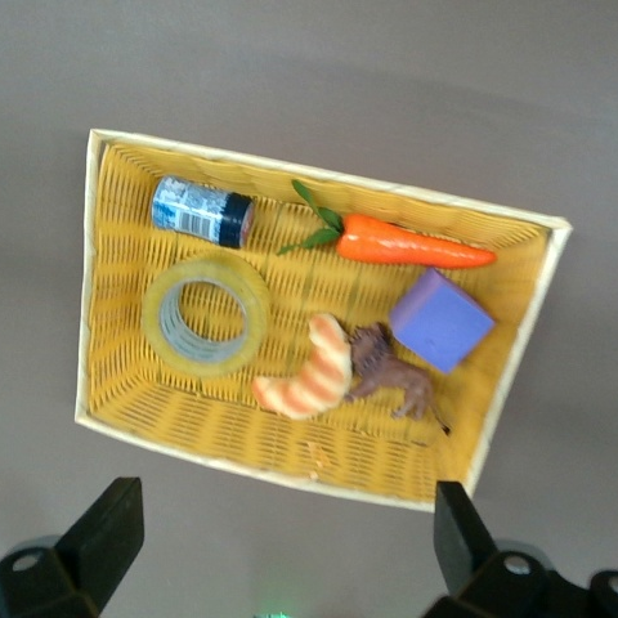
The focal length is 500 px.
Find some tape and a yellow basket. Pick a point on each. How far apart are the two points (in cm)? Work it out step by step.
Tape: at (184, 350), depth ≈ 46.9 cm
Yellow basket: at (355, 453), depth ≈ 50.3 cm
Difference across the image ≈ 19.5 cm
Depth difference = 50.3 − 46.9 = 3.4 cm
Distance = √(difference across the image² + depth difference²) = √(19.5² + 3.4²) = 19.8 cm
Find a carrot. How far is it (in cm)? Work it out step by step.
Location: (362, 237)
Edges: (326, 224), (495, 255)
Size in the image = √((495 − 326)² + (255 − 224)²) = 172 px
True size ≈ 15.5 cm
Distance from the camera = focal length × true size / size in the image = 500 × 15.5 / 172 = 45.1 cm
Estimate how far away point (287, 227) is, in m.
0.470
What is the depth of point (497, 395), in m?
0.437
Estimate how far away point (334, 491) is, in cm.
47.3
